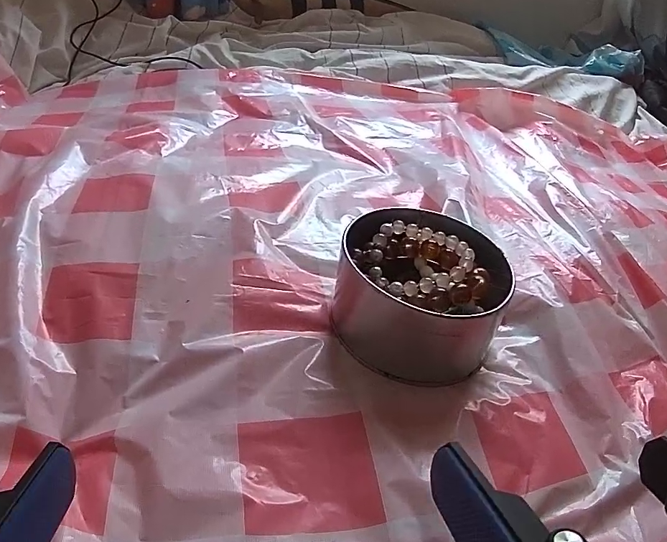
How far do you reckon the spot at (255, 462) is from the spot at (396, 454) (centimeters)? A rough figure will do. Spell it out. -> Six centimetres.
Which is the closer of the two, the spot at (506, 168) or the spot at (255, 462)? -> The spot at (255, 462).
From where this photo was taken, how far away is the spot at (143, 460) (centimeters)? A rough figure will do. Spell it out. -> Sixteen centimetres.
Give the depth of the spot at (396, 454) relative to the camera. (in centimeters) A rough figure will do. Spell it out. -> Eighteen centimetres.
